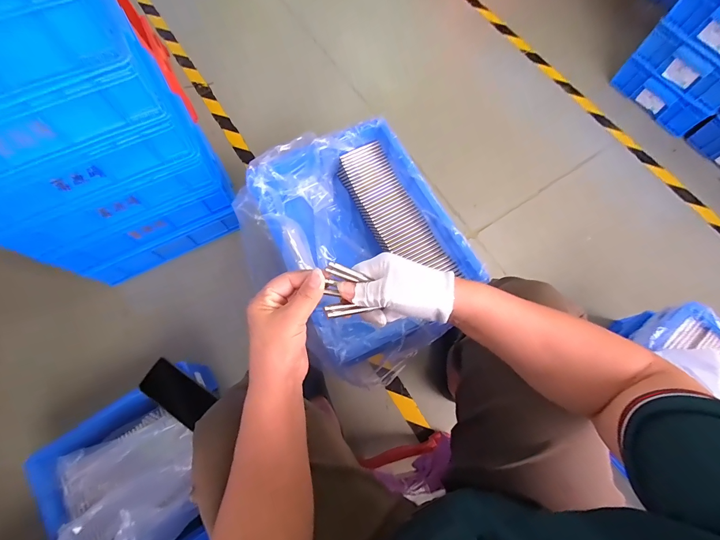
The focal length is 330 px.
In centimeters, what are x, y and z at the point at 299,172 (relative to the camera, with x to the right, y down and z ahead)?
(-12.4, -20.0, 67.2)

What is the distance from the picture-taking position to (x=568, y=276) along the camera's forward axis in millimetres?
980

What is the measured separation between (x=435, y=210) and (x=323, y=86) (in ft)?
2.237

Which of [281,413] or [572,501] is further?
[572,501]

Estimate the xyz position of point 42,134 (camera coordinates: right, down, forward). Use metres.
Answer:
(-0.469, -0.200, 0.482)

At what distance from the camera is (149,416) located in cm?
69.0

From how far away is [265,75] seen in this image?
1.039 meters

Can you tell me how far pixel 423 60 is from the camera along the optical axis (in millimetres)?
1389

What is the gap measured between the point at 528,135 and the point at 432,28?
0.575 m

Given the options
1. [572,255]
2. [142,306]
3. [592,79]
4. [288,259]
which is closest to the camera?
[288,259]

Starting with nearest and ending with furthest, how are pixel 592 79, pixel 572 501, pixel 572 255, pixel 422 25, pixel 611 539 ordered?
1. pixel 611 539
2. pixel 572 501
3. pixel 572 255
4. pixel 592 79
5. pixel 422 25

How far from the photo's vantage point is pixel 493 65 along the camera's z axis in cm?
121.7

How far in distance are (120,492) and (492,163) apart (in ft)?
5.072

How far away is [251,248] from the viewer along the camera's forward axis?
643mm

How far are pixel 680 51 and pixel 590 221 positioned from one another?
1.663 feet

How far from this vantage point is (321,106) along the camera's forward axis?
3.461 feet

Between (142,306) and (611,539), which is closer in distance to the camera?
(611,539)

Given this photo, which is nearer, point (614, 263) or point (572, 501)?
point (572, 501)

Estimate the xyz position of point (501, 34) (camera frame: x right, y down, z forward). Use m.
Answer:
(0.495, -0.825, 1.147)

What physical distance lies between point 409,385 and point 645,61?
3.849 feet

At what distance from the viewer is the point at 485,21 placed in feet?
3.799

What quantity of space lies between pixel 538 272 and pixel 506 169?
1.941ft

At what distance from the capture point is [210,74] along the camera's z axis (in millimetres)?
1067
